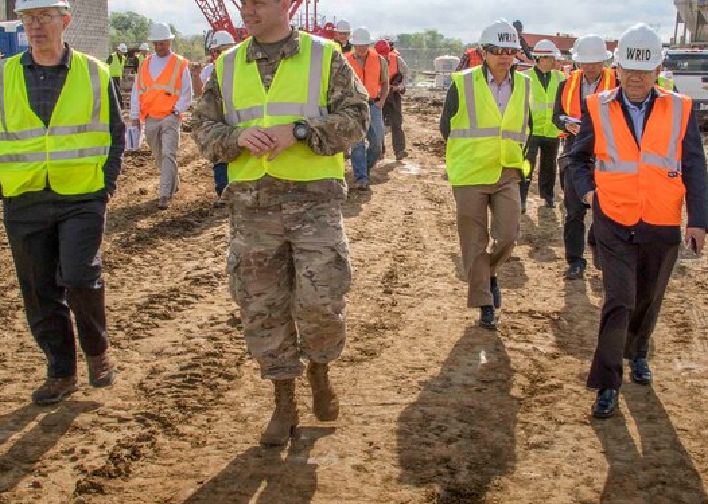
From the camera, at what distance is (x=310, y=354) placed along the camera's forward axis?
4.24 meters

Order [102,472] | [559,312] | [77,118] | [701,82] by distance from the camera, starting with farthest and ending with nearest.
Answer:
[701,82] > [559,312] > [77,118] > [102,472]

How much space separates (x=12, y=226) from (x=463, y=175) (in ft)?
9.10

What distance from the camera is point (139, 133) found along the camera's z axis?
1098cm

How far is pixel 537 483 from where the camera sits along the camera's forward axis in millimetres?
3864

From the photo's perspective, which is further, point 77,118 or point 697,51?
point 697,51

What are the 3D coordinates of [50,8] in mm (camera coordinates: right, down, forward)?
(-1513, -1217, 4616)

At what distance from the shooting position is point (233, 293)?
4183mm

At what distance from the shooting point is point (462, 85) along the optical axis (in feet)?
19.6

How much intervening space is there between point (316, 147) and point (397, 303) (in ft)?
9.38

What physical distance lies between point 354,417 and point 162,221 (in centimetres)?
525

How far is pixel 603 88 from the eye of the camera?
25.1 ft

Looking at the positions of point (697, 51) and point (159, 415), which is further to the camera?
point (697, 51)

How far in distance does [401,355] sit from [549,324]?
1.24 metres

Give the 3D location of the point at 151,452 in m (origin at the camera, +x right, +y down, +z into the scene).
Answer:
(-0.91, 0.90, 4.15)

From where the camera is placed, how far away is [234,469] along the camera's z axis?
397 centimetres

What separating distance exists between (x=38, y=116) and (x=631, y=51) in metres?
3.00

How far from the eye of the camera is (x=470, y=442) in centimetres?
426

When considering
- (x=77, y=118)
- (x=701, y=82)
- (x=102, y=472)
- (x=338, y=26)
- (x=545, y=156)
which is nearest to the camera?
(x=102, y=472)

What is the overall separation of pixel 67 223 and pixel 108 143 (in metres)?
0.48

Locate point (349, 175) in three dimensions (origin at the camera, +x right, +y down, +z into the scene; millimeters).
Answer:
(-63, -1076, 12808)

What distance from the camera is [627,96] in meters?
4.63
